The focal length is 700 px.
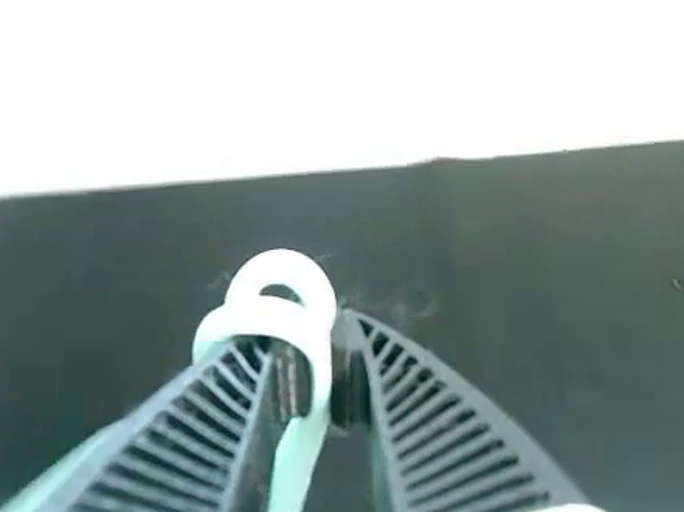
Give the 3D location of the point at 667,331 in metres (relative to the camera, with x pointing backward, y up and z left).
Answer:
(-0.436, -0.046, -0.201)

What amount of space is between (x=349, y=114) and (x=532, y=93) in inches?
5.71

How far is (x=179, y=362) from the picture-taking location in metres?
0.45

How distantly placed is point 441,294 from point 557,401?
0.331 feet

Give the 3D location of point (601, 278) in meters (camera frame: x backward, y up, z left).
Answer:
(-0.468, -0.015, -0.173)

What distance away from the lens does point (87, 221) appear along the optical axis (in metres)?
0.55

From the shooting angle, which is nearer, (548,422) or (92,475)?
(92,475)

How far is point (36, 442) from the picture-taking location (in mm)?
422

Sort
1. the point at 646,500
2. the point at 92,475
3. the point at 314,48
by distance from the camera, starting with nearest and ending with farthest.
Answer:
the point at 92,475 → the point at 646,500 → the point at 314,48

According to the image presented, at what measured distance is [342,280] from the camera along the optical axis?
19.08 inches

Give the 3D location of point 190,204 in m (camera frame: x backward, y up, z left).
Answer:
(-0.550, 0.041, 0.119)

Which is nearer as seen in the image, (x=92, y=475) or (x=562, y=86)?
(x=92, y=475)

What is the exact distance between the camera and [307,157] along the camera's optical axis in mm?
573

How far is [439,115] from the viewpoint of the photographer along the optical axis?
0.55 m

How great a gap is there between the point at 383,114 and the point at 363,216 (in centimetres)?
8.9

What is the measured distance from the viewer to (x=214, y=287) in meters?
0.49

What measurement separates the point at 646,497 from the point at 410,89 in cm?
32.0

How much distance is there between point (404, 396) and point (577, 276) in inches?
15.32

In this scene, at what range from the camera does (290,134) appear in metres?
0.56

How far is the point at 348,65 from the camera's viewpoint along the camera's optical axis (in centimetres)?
52.0

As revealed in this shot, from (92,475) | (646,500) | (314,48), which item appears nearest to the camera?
(92,475)

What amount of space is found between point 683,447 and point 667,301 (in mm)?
101
